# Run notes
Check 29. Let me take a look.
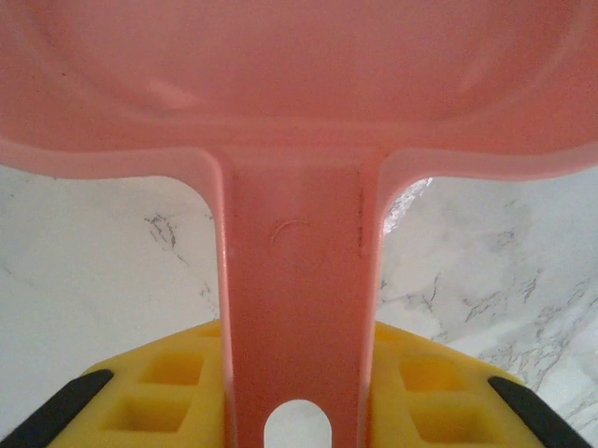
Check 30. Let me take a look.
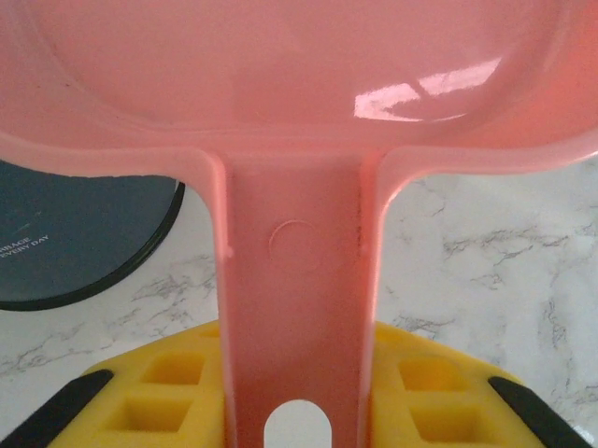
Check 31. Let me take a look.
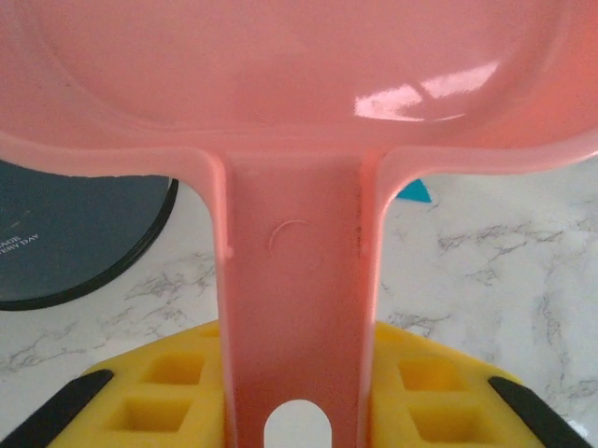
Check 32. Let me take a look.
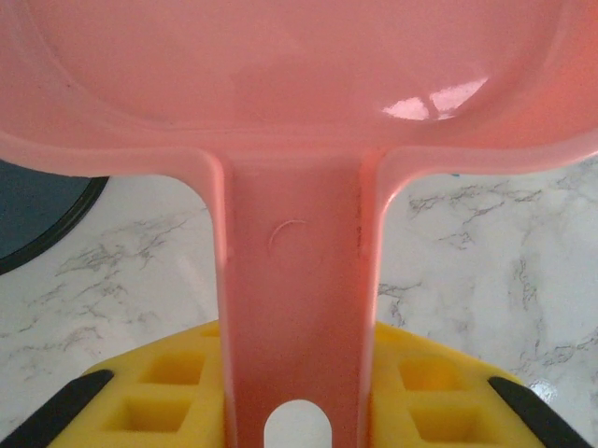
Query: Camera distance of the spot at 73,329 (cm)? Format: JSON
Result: {"estimate_cm": 25.6}
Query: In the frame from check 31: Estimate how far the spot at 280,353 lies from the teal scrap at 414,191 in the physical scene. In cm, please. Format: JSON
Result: {"estimate_cm": 32.4}
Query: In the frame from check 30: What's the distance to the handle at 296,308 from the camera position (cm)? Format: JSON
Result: {"estimate_cm": 6.3}
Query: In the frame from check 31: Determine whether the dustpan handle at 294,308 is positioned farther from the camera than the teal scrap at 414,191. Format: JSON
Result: {"estimate": false}
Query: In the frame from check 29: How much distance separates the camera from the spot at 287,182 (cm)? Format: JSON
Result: {"estimate_cm": 5.6}
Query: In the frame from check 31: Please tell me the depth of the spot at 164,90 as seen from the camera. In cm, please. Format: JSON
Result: {"estimate_cm": 8.7}
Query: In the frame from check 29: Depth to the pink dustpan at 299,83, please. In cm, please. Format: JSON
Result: {"estimate_cm": 9.0}
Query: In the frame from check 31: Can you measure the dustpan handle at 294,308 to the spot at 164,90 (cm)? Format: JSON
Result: {"estimate_cm": 6.1}
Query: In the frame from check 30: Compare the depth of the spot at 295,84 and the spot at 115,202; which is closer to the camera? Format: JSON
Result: {"estimate": "spot at 295,84"}
